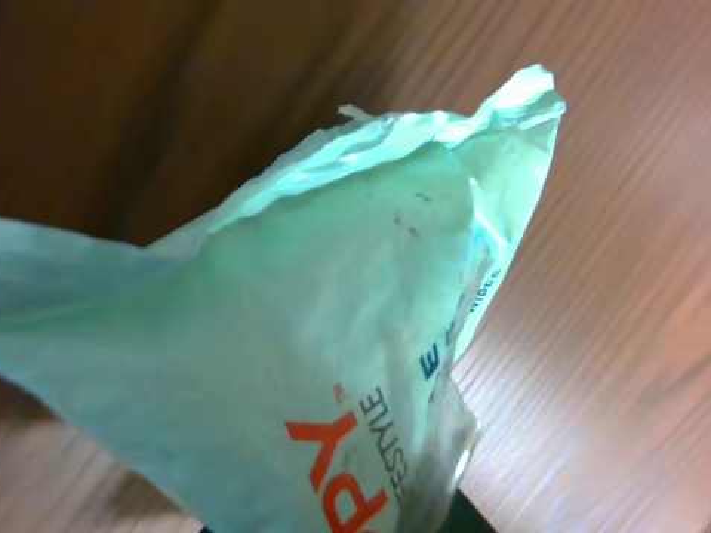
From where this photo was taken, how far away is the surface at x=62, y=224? The depth is 7.6 cm.
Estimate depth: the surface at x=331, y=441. Close to 7.4 cm.
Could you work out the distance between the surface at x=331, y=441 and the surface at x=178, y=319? 3.2 cm
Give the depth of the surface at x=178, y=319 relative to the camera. About 7.8 cm from the camera.
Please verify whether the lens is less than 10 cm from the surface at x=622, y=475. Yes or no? No
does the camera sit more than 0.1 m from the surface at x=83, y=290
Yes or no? No
